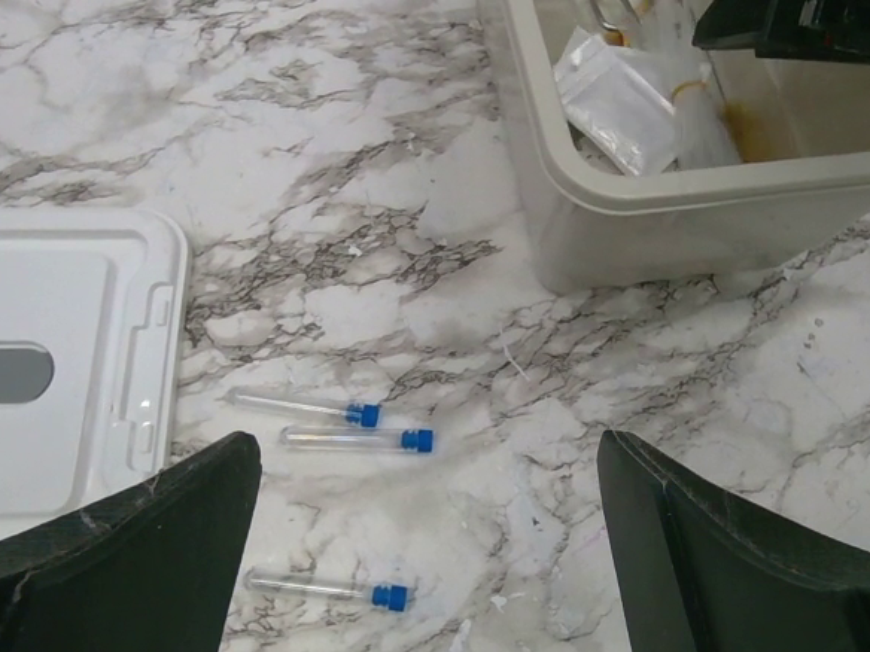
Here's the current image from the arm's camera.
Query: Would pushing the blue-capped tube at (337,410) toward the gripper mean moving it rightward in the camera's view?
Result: Yes.
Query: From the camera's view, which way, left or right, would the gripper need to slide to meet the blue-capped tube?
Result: Left.
